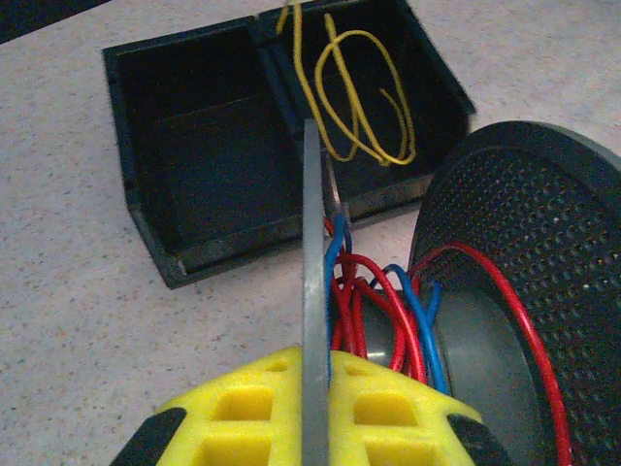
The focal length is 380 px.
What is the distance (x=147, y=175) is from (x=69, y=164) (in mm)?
119

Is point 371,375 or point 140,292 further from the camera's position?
point 140,292

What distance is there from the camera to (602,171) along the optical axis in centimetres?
8.5

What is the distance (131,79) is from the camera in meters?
0.291

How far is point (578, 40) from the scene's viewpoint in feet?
1.303

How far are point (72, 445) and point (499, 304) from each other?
28.1 centimetres

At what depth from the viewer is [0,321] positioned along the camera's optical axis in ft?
0.917

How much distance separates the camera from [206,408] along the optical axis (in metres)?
0.065

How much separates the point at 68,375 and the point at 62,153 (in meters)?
0.193

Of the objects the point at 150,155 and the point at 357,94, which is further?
the point at 357,94

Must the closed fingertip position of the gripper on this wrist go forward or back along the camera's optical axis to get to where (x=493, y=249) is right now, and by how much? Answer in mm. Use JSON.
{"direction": "forward", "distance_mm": 33}

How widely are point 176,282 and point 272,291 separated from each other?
71 mm

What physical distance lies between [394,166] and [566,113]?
18.5 centimetres

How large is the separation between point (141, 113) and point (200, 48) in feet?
0.229

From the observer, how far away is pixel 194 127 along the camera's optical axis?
13.57 inches

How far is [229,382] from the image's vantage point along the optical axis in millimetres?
73

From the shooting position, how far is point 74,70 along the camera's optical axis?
1.232 feet

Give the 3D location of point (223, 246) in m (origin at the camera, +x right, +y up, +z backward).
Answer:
(-0.060, -0.009, -0.262)

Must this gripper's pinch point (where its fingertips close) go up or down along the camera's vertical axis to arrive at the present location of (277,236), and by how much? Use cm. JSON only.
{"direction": "up", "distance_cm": 3.1}

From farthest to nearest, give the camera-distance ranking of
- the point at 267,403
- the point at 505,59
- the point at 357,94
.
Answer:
the point at 505,59 → the point at 357,94 → the point at 267,403

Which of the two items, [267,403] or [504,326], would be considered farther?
[504,326]

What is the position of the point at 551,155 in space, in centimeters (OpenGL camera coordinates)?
(6.3, 2.0, -9.8)

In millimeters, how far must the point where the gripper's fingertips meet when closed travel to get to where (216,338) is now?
201

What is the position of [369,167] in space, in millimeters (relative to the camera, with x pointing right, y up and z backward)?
(51, 56, -328)

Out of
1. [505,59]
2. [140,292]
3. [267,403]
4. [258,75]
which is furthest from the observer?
[505,59]

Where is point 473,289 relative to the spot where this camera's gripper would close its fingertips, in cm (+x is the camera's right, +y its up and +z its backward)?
(5.6, 1.4, -3.8)

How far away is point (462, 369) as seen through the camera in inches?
4.38
